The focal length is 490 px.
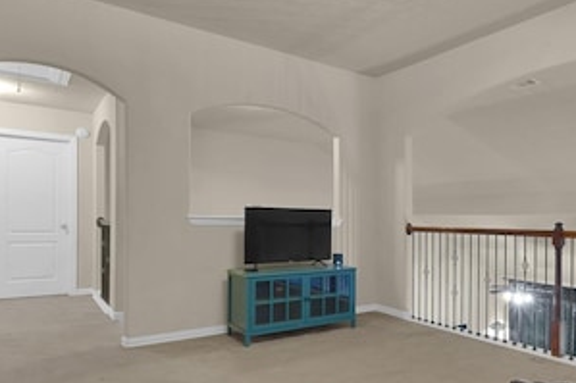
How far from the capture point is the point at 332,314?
4.37m

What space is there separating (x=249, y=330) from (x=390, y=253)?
1788 mm

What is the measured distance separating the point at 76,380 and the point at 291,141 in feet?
17.0

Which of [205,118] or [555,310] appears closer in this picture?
[555,310]

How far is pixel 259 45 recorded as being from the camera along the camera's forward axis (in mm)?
4741

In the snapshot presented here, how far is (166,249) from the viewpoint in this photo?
427cm

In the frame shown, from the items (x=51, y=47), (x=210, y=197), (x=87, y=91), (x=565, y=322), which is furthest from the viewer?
(x=565, y=322)

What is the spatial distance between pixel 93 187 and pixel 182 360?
4.12 meters

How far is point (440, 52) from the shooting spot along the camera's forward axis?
453 centimetres

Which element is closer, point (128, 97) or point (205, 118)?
point (128, 97)

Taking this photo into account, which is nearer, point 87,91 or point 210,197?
point 87,91

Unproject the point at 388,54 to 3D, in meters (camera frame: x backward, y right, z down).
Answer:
(-4.70, 0.99, -1.29)

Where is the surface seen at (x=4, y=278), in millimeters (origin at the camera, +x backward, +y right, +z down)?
(-6759, -3263, 1085)

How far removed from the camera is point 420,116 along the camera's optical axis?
4.78 metres

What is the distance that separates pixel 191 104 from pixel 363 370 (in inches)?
102

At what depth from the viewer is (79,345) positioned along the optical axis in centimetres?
431

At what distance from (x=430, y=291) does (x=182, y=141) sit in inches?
104

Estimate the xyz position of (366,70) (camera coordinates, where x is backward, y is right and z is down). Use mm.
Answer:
(-5214, 872, -1262)

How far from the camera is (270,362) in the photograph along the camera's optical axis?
3.51 metres

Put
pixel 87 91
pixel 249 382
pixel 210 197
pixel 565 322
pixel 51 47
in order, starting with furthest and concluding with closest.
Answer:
1. pixel 565 322
2. pixel 210 197
3. pixel 87 91
4. pixel 51 47
5. pixel 249 382

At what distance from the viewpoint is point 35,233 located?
22.9ft

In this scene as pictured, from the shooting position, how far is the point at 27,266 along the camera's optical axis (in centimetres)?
690

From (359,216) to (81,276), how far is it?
395 cm
